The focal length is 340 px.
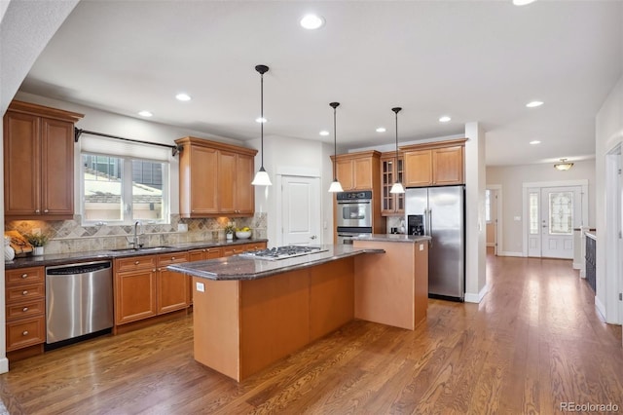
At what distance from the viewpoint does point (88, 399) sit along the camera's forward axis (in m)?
2.42

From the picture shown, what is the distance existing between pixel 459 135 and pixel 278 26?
4.28 metres

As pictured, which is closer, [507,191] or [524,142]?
[524,142]

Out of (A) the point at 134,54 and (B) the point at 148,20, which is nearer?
(B) the point at 148,20

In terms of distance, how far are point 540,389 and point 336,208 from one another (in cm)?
430

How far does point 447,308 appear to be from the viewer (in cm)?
469

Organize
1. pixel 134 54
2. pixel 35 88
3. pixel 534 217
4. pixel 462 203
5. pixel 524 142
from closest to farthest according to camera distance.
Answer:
pixel 134 54 < pixel 35 88 < pixel 462 203 < pixel 524 142 < pixel 534 217

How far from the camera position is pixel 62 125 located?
3.62 metres

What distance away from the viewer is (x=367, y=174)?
6.06m

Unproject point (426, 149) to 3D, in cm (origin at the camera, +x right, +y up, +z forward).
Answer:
(185, 93, 542)

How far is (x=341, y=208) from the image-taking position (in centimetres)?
638

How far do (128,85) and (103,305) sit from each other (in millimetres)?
2313

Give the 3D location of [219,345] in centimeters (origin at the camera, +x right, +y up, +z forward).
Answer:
(-77, -115, 282)

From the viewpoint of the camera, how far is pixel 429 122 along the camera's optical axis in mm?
4891

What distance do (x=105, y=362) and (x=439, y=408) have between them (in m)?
2.80

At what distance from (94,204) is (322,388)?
3.54m

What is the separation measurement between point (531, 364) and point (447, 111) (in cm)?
297

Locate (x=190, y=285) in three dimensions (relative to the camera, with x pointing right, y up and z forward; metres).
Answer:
(-1.59, -1.03, 4.45)

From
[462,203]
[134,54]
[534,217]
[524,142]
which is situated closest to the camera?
[134,54]

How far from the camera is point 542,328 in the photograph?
12.4 ft

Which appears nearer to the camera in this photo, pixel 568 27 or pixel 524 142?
pixel 568 27

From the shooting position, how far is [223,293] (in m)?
2.76

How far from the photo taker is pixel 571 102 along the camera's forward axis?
158 inches
